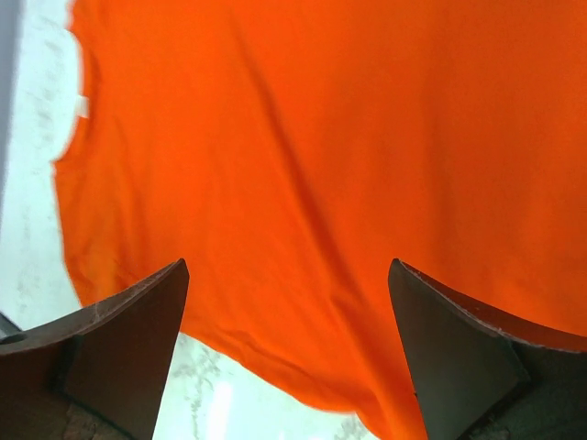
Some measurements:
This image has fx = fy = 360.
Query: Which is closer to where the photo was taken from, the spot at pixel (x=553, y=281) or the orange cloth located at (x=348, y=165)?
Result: The spot at pixel (x=553, y=281).
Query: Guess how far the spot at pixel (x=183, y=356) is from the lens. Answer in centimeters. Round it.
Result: 38 cm.
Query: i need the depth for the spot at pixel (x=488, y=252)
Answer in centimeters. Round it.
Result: 23 cm.
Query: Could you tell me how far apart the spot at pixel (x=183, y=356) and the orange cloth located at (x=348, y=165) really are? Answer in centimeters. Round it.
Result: 26 cm.
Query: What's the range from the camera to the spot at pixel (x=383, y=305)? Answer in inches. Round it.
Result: 10 in.
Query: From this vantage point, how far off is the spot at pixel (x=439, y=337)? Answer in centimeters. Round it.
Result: 10 cm.
